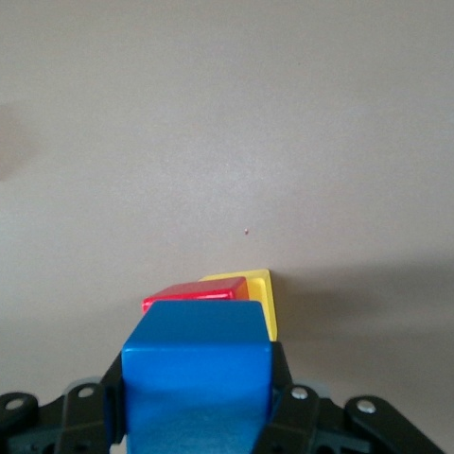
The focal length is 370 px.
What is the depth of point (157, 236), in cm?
29.1
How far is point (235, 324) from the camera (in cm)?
14.3
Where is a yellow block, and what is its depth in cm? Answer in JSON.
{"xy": [258, 278], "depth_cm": 23.2}
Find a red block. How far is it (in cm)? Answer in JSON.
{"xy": [233, 288], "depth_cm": 19.5}
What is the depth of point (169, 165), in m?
0.29
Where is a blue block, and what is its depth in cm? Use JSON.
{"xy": [197, 357], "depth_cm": 12.6}
